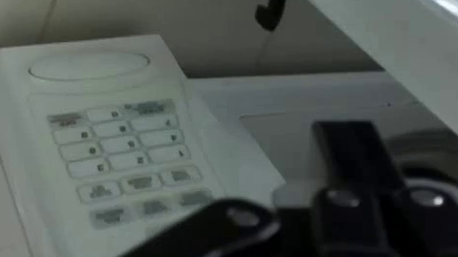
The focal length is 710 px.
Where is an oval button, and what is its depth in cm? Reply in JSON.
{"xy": [97, 64], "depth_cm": 37.3}
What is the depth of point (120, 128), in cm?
33.6
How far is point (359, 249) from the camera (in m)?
0.105
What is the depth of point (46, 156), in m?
0.313
